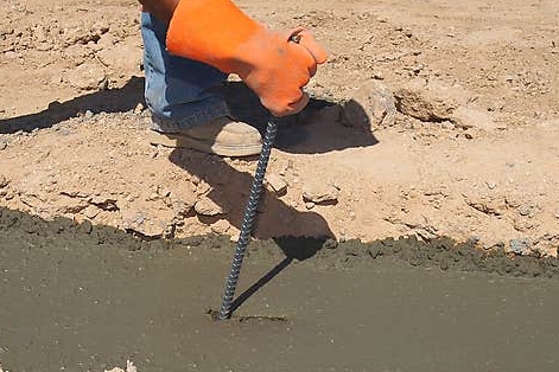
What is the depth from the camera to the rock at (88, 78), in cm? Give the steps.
Edges: (64, 79), (107, 77)
Real size parallel to the image plane ≈ 23.3 cm
Size in the image = sqrt((107 - 64)^2 + (79 - 77)^2) = 43 px
Focal length ≈ 780 px
Depth = focal length * real size / size in the image = 780 * 23.3 / 43 = 422.7 cm
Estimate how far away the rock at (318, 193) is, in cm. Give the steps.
Edges: (301, 193), (339, 193)
Real size parallel to the image plane ≈ 15.7 cm
Size in the image = 339 - 301 = 38 px
Depth = focal length * real size / size in the image = 780 * 15.7 / 38 = 322.3 cm
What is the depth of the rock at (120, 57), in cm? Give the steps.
Edges: (97, 56), (142, 56)
Real size parallel to the image plane ≈ 25.4 cm
Size in the image = 142 - 97 = 45 px
Depth = focal length * real size / size in the image = 780 * 25.4 / 45 = 440.3 cm
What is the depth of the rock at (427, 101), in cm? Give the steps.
Edges: (393, 92), (469, 102)
Real size parallel to the image plane ≈ 36.5 cm
Size in the image = sqrt((469 - 393)^2 + (102 - 92)^2) = 77 px
Depth = focal length * real size / size in the image = 780 * 36.5 / 77 = 369.7 cm
